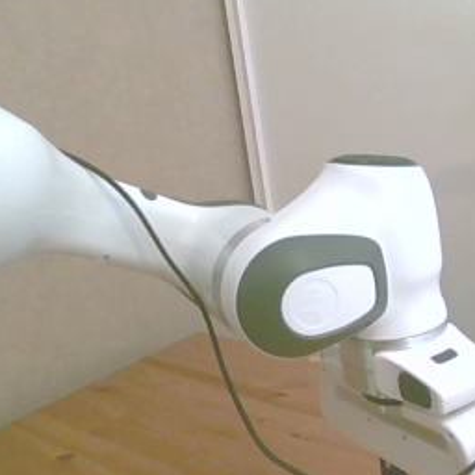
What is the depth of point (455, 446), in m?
0.52
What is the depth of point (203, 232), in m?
0.56
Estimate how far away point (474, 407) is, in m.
0.52
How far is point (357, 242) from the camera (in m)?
0.49
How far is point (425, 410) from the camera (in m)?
0.53
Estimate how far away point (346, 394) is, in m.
0.64
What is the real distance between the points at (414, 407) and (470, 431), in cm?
4.6
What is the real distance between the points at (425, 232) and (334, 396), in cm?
19.7
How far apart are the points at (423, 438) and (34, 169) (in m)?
0.34
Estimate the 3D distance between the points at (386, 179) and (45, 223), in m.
0.23
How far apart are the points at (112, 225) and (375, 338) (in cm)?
21.0
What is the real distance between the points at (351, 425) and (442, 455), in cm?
11.5
